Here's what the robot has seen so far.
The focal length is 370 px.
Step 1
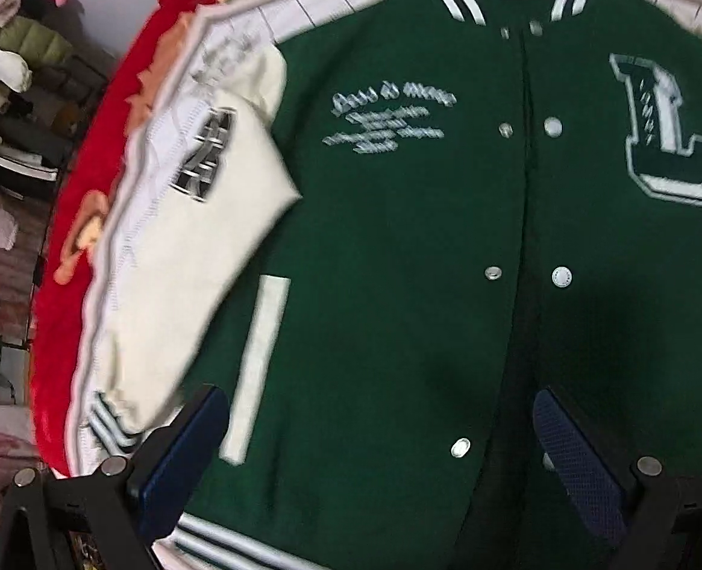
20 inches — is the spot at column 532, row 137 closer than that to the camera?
yes
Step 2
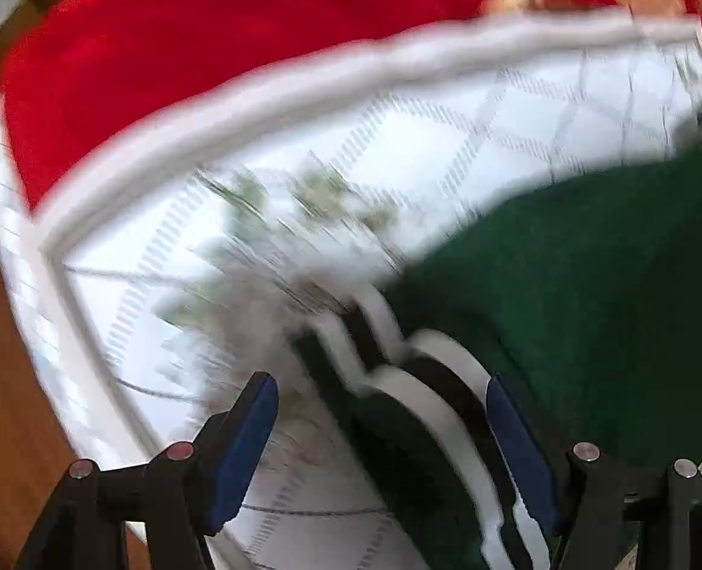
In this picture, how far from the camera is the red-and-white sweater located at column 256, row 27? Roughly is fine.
7 inches
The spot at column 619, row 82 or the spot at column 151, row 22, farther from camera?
the spot at column 619, row 82
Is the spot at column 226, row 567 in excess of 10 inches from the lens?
no
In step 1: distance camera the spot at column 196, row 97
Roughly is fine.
17 inches
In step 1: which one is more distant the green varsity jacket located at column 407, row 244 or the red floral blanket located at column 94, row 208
the red floral blanket
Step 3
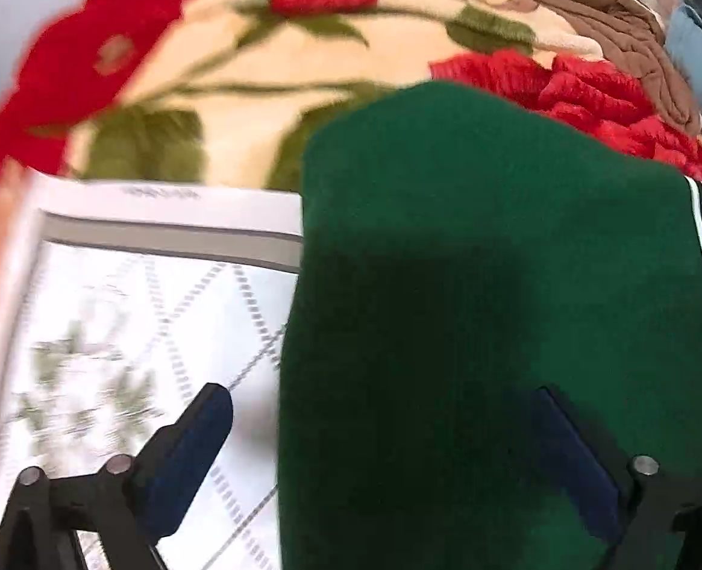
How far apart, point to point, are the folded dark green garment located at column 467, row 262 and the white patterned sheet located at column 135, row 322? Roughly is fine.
7 inches
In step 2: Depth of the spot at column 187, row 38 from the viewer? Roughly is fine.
7 inches
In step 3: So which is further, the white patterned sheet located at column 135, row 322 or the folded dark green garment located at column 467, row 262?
the white patterned sheet
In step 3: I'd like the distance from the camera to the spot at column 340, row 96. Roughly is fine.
11 inches
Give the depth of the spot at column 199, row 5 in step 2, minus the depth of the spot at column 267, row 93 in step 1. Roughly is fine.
-8 inches
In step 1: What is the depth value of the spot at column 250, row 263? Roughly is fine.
13 inches
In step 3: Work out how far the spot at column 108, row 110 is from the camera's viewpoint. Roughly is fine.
10 inches
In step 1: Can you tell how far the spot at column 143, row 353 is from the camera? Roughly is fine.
15 inches
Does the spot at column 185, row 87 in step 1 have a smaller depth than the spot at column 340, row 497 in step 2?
no
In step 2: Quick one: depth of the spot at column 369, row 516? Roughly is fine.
7 inches
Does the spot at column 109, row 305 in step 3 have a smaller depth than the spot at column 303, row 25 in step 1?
yes
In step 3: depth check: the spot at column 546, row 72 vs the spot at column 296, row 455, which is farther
the spot at column 546, row 72
